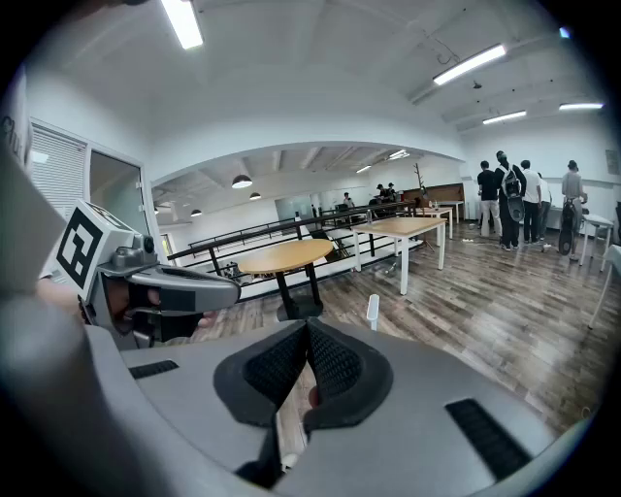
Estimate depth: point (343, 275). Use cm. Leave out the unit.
234.4
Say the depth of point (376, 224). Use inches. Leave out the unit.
79.6
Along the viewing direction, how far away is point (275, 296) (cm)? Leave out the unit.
207.5
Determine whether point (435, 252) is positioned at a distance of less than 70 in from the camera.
no
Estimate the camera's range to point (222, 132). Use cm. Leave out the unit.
160.6
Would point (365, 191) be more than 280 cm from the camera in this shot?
yes
